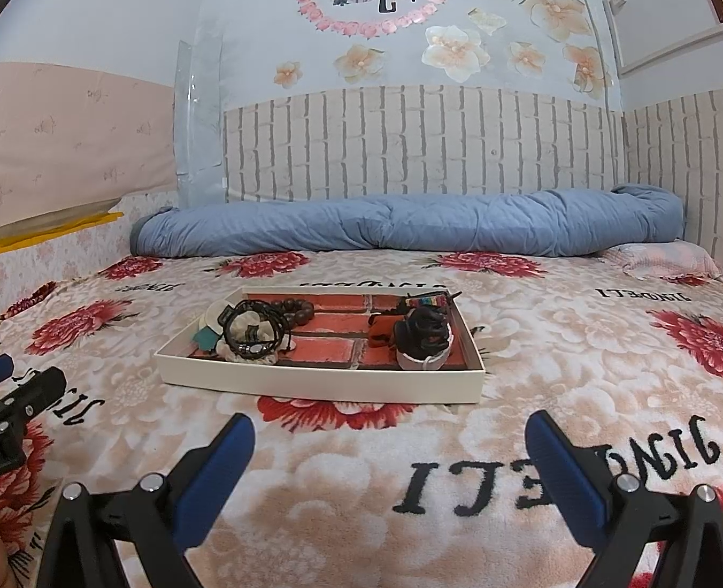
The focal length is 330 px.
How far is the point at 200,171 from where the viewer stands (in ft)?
4.56

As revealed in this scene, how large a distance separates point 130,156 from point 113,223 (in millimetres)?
293

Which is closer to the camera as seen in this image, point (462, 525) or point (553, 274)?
point (462, 525)

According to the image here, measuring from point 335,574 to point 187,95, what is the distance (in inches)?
71.24

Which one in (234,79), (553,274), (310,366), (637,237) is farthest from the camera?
(234,79)

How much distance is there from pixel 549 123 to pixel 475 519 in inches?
57.80

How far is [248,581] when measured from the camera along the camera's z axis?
115 mm

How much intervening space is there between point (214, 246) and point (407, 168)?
0.80 meters

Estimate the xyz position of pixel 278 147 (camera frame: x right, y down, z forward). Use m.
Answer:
(-0.372, -0.648, 1.326)

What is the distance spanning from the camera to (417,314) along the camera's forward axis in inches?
12.28

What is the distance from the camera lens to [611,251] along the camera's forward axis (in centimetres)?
76.1

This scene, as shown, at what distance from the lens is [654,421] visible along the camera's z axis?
0.19 meters

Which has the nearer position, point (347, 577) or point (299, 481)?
point (347, 577)

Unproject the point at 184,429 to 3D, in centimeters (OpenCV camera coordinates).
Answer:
(-15.8, 11.5, 24.1)

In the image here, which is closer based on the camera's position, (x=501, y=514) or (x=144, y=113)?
(x=501, y=514)

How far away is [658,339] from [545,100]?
3.982ft

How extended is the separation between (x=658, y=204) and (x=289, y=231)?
1.17 meters

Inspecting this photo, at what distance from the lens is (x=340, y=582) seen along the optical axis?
0.384ft

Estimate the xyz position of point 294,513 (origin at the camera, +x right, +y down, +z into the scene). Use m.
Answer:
(-0.044, 0.132, 0.166)

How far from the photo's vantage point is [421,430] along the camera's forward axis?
24.3cm

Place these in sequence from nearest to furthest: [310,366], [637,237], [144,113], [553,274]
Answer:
[310,366]
[553,274]
[637,237]
[144,113]

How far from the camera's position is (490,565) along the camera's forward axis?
0.387ft

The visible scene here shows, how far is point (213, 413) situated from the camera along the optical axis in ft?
0.87
